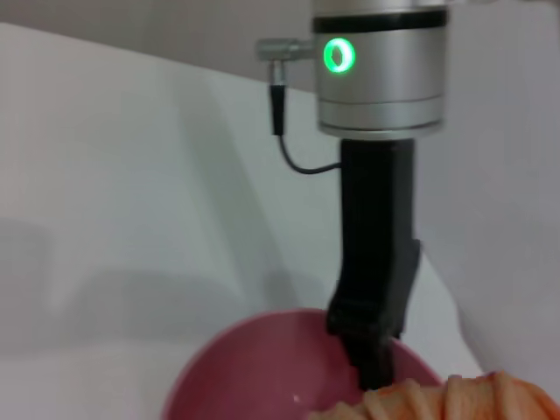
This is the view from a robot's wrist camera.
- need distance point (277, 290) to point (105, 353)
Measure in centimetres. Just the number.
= 16.7
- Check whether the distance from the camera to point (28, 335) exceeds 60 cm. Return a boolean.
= False
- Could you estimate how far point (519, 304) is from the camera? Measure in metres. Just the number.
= 0.555
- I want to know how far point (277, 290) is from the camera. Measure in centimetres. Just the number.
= 48.4
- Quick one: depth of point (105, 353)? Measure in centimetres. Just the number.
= 36.8
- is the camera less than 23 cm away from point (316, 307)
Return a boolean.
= False
